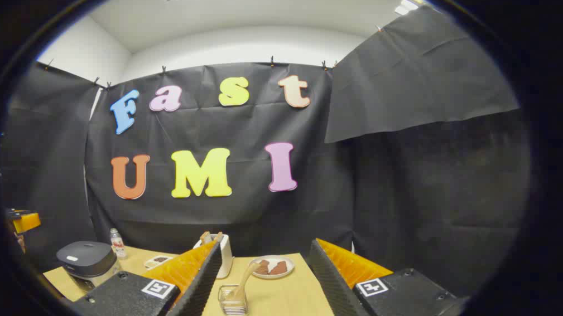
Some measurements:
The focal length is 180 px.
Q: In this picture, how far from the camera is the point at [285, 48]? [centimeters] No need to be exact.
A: 147 cm.
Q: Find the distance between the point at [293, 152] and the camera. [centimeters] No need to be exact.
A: 107 cm.
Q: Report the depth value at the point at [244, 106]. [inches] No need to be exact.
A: 44 in.
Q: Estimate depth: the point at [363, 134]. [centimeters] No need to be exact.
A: 90 cm.
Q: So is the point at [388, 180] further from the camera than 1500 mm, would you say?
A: No.
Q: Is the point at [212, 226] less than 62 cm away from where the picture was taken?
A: No.
